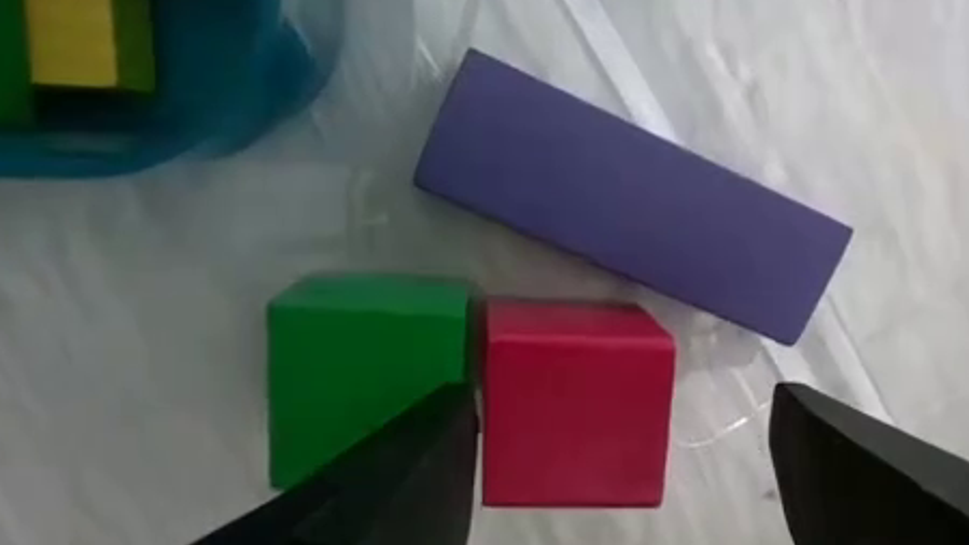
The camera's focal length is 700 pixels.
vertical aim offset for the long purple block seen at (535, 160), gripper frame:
up by 36 millimeters
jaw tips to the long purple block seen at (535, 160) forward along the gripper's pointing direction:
28 millimeters
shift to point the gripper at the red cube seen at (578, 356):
left by 6 millimeters; up by 8 millimeters
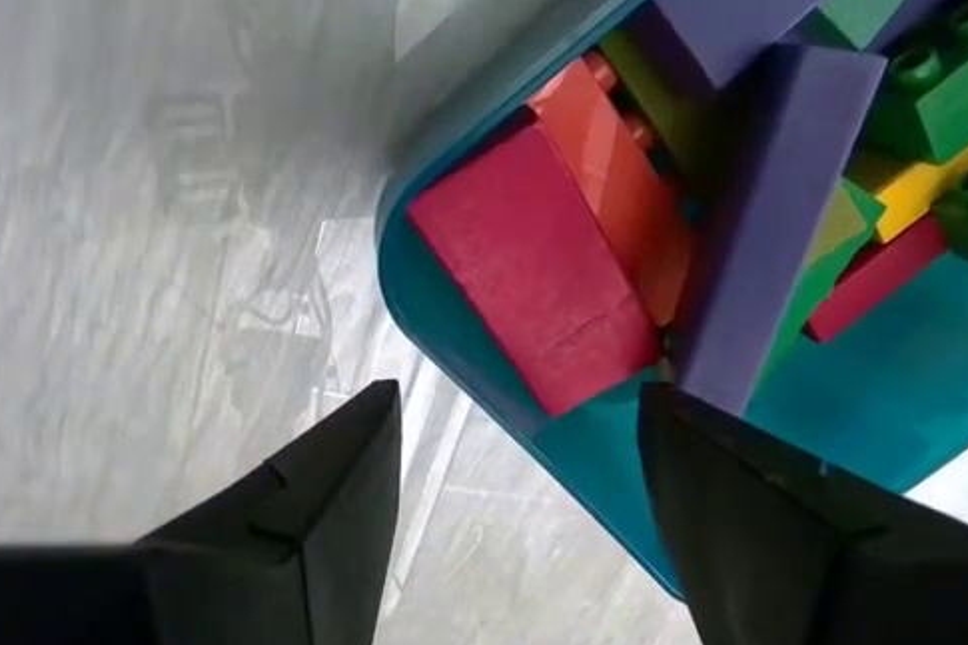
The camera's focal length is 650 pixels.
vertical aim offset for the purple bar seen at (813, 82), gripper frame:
up by 54 millimeters
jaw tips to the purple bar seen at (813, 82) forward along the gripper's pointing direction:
17 millimeters
